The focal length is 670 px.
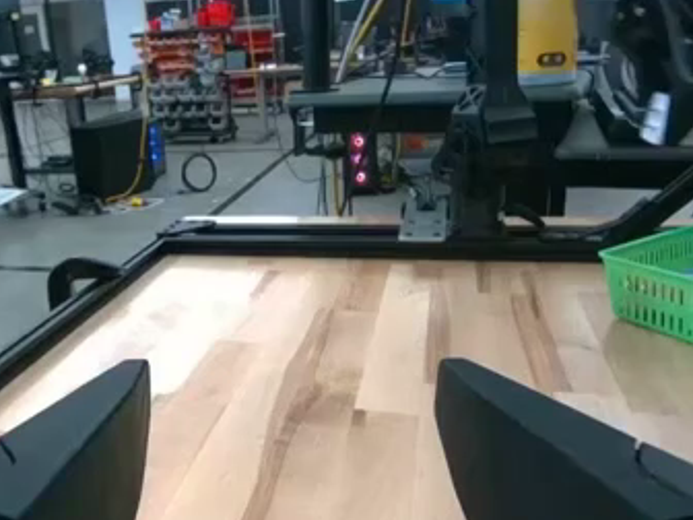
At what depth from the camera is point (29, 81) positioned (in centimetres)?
382.1

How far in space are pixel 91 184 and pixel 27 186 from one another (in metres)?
0.48

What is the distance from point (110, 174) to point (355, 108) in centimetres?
374.4

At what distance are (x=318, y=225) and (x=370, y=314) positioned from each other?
0.793 ft

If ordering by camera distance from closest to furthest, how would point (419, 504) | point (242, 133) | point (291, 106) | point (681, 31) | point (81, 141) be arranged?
point (419, 504), point (681, 31), point (291, 106), point (81, 141), point (242, 133)

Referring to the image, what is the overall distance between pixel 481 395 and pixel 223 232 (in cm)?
77.2

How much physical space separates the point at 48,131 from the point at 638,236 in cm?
460.0

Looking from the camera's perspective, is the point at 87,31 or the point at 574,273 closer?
the point at 574,273

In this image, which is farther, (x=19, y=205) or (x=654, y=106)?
(x=19, y=205)

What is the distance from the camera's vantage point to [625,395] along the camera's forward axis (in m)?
0.48

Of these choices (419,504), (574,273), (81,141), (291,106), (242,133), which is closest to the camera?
(419,504)

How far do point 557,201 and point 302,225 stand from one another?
1.385 ft

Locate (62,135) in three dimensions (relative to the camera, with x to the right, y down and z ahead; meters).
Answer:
(-2.045, -0.905, 4.566)

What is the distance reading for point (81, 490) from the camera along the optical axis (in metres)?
0.07

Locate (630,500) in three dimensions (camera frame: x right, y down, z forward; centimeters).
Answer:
(2.6, 2.3, 6.7)

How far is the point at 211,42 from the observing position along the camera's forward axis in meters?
4.69

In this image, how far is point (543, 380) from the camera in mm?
506

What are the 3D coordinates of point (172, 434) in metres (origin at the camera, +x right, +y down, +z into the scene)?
(-0.117, 0.116, 0.432)

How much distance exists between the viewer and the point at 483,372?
103mm

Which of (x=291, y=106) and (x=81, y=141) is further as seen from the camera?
(x=81, y=141)

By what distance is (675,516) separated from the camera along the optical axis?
2.53 inches

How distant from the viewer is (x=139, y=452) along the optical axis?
0.303ft

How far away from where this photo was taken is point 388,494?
380mm
